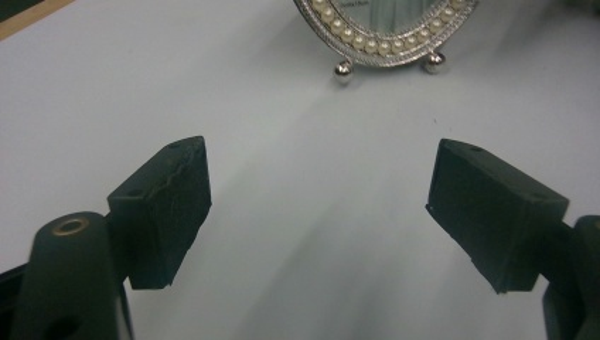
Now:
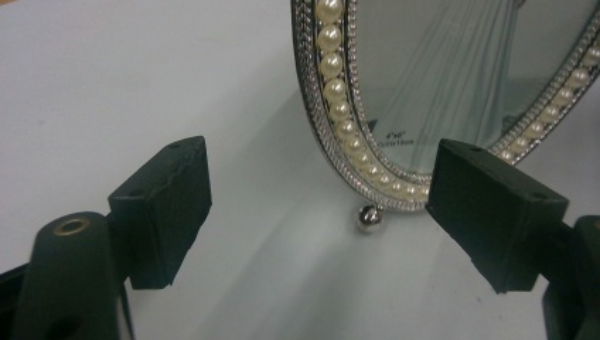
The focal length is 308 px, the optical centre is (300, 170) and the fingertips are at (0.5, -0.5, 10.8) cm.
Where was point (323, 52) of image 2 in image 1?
out of view
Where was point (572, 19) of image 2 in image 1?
out of view
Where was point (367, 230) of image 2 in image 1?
[343, 80]
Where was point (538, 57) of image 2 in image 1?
out of view
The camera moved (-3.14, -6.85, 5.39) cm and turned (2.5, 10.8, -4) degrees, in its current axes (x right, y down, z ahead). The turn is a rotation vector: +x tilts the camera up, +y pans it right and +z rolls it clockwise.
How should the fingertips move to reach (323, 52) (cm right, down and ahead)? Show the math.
Same point in image 1: out of view, so can't triangulate
Depth by eye ≈ 9.0 cm
Right of the camera = (x - centre x) × depth / focal length = (323 - 300) × 9.0 / 308 = 0.7 cm
Down from the camera = (y - centre y) × depth / focal length = (52 - 170) × 9.0 / 308 = -3.4 cm
From the fingertips = (right, down, depth) - fingertips = (0.7, -3.4, 9.0) - (0.5, -0.5, 10.8) = (0.2, -2.9, -1.8) cm
Between the fingers? no
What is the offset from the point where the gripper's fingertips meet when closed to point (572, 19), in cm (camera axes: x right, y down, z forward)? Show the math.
Same point in image 1: out of view, so can't triangulate
Depth by eye ≈ 12.2 cm
Right of the camera = (x - centre x) × depth / focal length = (572 - 300) × 12.2 / 308 = 10.8 cm
Down from the camera = (y - centre y) × depth / focal length = (19 - 170) × 12.2 / 308 = -6.0 cm
From the fingertips = (right, down, depth) - fingertips = (10.8, -6.0, 12.2) - (0.5, -0.5, 10.8) = (10.3, -5.5, 1.4) cm
Between the fingers? no
